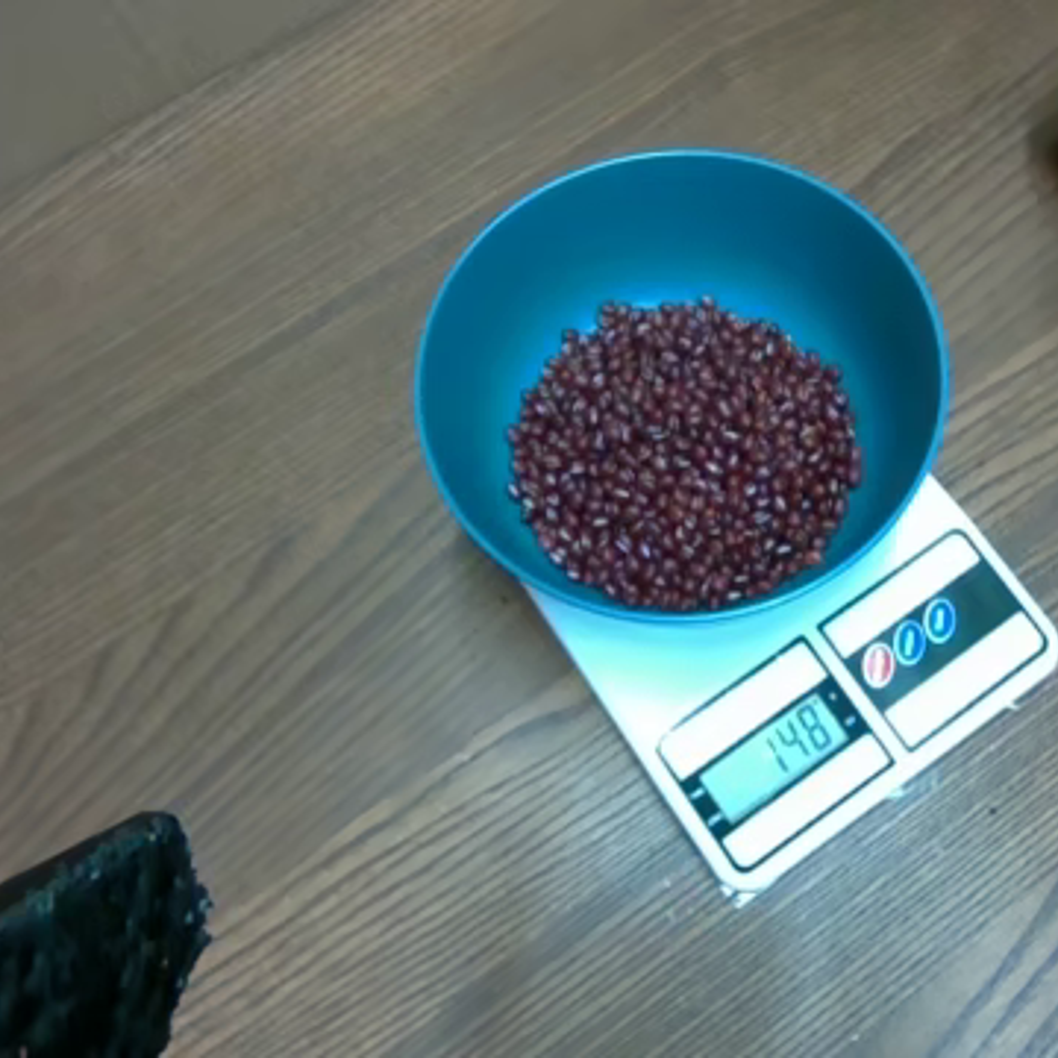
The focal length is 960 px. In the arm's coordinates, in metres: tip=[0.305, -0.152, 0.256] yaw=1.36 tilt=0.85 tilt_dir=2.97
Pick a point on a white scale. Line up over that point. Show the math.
White scale: at (789, 706)
Going straight down, the gripper lands at: (695, 911)
Offset right in the picture ≈ 0.034 m
Offset up in the picture ≈ 0.069 m
Picture right, in the arm's axes = (cos(yaw), sin(yaw)) = (cos(1.36), sin(1.36)) = (0.209, 0.978)
Picture up, in the arm's axes = (-sin(yaw), cos(yaw)) = (-0.978, 0.209)
Move = offset right × picture right + offset up × picture up = 0.034 × (0.209, 0.978) + 0.069 × (-0.978, 0.209) = (-0.060, 0.048) m
New position = tip + move = (0.305, -0.152) + (-0.060, 0.048) = (0.245, -0.104) m
Distance to move = √((-0.060)² + 0.048²) = 0.077 m
Lined up to begin with (within 0.02 m)? 0.077 ≥ 0.02, so no
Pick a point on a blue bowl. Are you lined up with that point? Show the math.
Blue bowl: at (671, 224)
Going straight down, the gripper lands at: (695, 911)
Offset right in the picture ≈ -0.006 m
Offset up in the picture ≈ 0.234 m
Picture right, in the arm's axes = (cos(yaw), sin(yaw)) = (cos(1.36), sin(1.36)) = (0.209, 0.978)
Picture up, in the arm's axes = (-sin(yaw), cos(yaw)) = (-0.978, 0.209)
Move = offset right × picture right + offset up × picture up = -0.006 × (0.209, 0.978) + 0.234 × (-0.978, 0.209) = (-0.230, 0.043) m
New position = tip + move = (0.305, -0.152) + (-0.230, 0.043) = (0.075, -0.109) m
Distance to move = √((-0.230)² + 0.043²) = 0.234 m
Lined up (within 0.02 m)? 0.234 ≥ 0.02, so no
